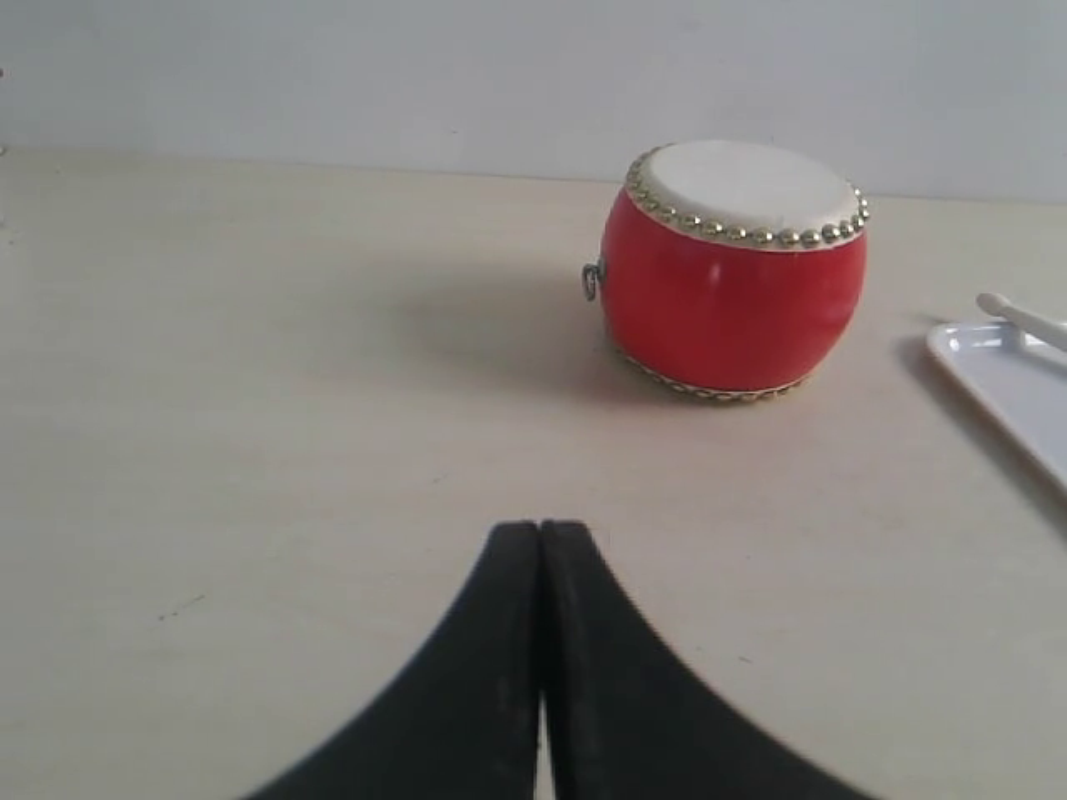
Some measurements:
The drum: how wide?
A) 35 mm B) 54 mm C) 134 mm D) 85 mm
C)

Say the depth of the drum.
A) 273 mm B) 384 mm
B)

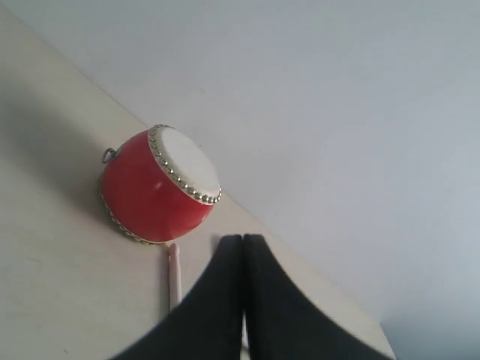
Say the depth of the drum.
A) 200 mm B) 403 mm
B)

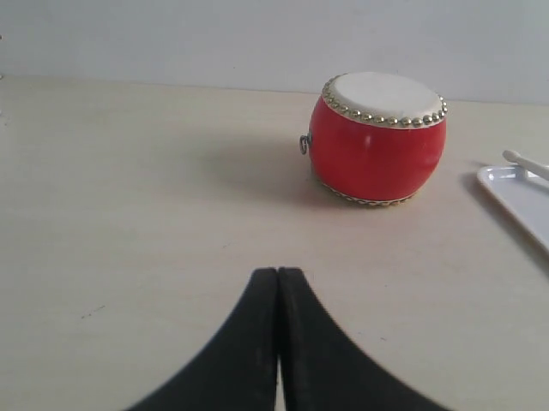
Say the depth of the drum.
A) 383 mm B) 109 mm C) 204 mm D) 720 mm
A)

